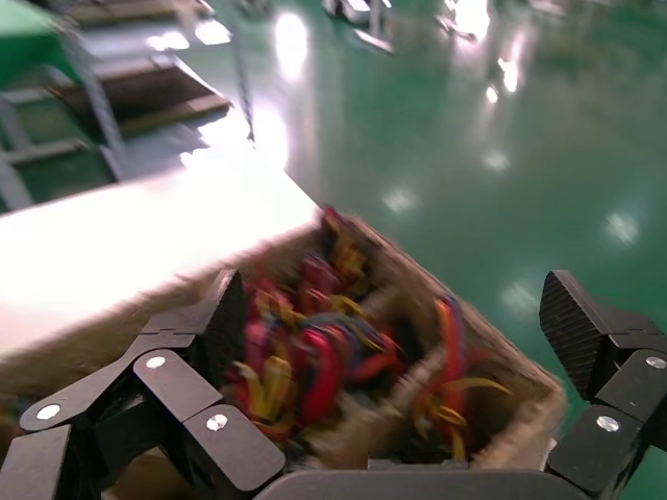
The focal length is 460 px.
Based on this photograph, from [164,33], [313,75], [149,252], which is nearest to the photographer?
[149,252]

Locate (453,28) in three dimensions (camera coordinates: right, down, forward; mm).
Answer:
(1072, -1969, 3984)

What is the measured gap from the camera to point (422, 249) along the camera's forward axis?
1895 millimetres

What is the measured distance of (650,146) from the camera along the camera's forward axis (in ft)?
7.73

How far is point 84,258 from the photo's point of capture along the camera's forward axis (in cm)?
83.1

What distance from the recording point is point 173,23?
5.094 ft

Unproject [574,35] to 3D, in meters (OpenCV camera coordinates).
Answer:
(2.025, -1.799, 3.684)

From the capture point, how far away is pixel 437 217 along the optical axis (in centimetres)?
205.0

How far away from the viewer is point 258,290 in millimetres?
403

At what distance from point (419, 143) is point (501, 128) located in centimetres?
51.7

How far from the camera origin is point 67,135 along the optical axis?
8.289 feet

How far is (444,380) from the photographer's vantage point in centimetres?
33.8

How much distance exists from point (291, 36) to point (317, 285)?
418.1cm

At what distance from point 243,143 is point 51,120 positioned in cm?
160.5

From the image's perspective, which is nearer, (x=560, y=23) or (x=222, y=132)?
(x=222, y=132)

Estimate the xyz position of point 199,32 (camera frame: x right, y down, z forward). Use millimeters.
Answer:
(-450, -734, 1567)

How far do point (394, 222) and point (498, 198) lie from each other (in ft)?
1.74

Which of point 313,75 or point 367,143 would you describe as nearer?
point 367,143

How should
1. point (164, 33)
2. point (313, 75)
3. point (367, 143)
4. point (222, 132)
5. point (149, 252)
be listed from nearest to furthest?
point (149, 252) < point (164, 33) < point (222, 132) < point (367, 143) < point (313, 75)

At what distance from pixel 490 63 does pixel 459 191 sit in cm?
171.0

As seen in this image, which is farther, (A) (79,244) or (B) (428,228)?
(B) (428,228)

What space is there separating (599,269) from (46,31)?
1.96 metres

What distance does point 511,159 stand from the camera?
7.737 ft
